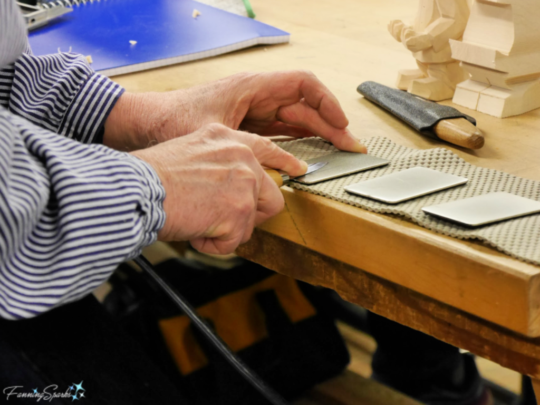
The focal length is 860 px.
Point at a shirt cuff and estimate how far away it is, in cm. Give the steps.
Position in the image: (150, 203)
Opposite edges: (147, 163), (152, 243)
Size in pixels = sqrt((152 - 147)**2 + (243 - 163)**2) = 80 px
True size ~ 6.6 cm
Distance = focal length * true size / size in pixels = 860 * 6.6 / 80 = 71.0 cm
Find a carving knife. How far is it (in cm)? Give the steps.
Position in the image: (425, 115)
Opposite edges: (358, 86), (482, 141)
Size in pixels = sqrt((482 - 358)**2 + (141 - 86)**2) = 136 px
True size ~ 14.1 cm
Distance = focal length * true size / size in pixels = 860 * 14.1 / 136 = 89.2 cm
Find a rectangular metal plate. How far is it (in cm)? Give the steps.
Position in the image: (405, 184)
Opposite edges: (346, 190), (465, 178)
Size in pixels = sqrt((465 - 346)**2 + (190 - 178)**2) = 120 px
True size ~ 10.6 cm
Distance = focal length * true size / size in pixels = 860 * 10.6 / 120 = 76.0 cm
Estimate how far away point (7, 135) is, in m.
0.666
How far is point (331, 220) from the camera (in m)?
0.751
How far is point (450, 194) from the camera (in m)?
0.749
